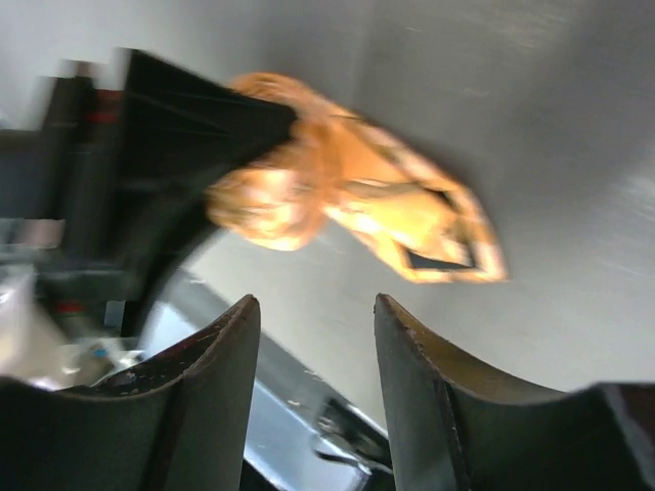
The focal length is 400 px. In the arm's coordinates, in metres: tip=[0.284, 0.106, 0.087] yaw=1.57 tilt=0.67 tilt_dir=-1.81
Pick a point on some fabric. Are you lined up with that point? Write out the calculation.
Fabric: at (344, 171)
Going straight down, the gripper lands at: (402, 220)
Gap right in the image ~ -0.035 m
Gap up in the image ~ 0.013 m
Image right, in the arm's axes = (cos(yaw), sin(yaw)) = (cos(1.57), sin(1.57)) = (0.001, 1.000)
Image up, in the arm's axes = (-sin(yaw), cos(yaw)) = (-1.000, 0.001)
Move = gap right * image right + gap up * image up = -0.035 * (0.001, 1.000) + 0.013 * (-1.000, 0.001) = (-0.013, -0.035) m
Target = tip + move = (0.284, 0.106) + (-0.013, -0.035) = (0.271, 0.071) m
Distance to move = sqrt((-0.013)**2 + (-0.035)**2) = 0.037 m
Lined up (within 0.02 m)? 0.037 >= 0.02, so no
